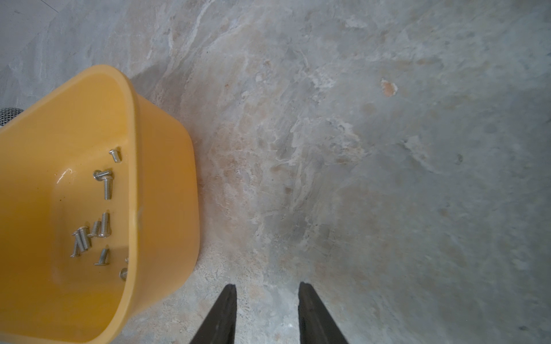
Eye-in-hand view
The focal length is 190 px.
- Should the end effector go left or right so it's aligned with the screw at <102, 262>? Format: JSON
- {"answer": "left"}
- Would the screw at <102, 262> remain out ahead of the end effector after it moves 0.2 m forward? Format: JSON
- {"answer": false}
